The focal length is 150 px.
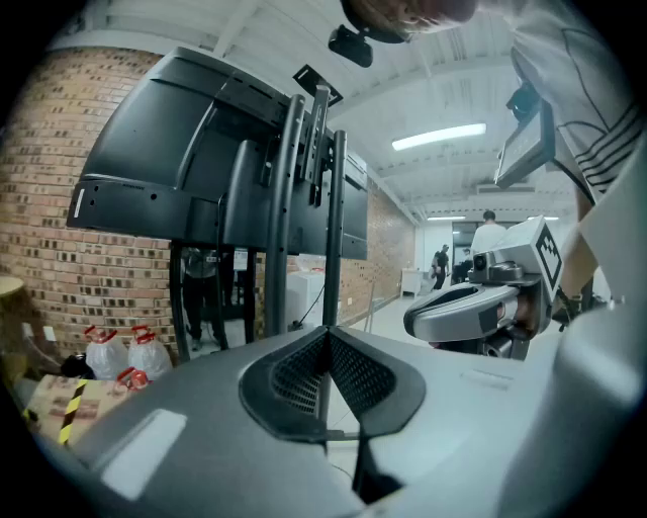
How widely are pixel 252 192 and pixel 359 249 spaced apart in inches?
19.91

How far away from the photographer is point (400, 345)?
0.074m

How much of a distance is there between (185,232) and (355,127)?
87.89 inches

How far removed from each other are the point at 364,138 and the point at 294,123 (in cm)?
204.9

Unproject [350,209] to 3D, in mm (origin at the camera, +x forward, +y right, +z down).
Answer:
(647, 112, -208)

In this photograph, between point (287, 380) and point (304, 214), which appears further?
point (304, 214)

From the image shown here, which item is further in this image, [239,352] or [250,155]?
[250,155]

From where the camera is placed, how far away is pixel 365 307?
2089 mm

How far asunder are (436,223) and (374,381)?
5075 millimetres

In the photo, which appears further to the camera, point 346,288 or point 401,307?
point 401,307

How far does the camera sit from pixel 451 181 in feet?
7.414

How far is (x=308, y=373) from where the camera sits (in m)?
0.083

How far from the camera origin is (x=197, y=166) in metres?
0.283

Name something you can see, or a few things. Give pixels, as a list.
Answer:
- bare brick wall [61, 252]

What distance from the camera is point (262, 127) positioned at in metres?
0.331

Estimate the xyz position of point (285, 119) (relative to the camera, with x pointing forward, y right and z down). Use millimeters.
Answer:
(339, -111, -389)

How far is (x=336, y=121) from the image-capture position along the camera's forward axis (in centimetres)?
155.9

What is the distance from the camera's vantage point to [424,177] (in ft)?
7.830
